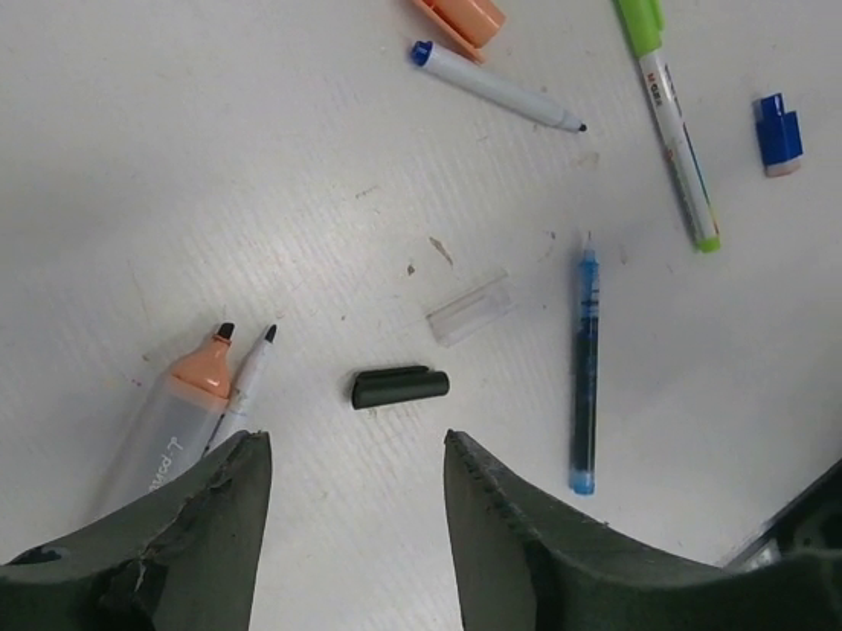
1. If the blue cap seen at <778, 133> were nudged slightly to the right in the image, would the gap between it and the blue pen seen at <586, 342> in the photo shrink?
(a) yes (b) no
b
2. Should someone push the blue pen seen at <586, 342> leftward, as the camera sees it, to bring it within the gripper's reach?
(a) yes (b) no
a
3. Which direction would be a mistaken instruction for sliding from the thin white pen seen at <430, 57> over to the blue cap seen at <778, 133> in this image, right or left?
(a) right (b) left
b
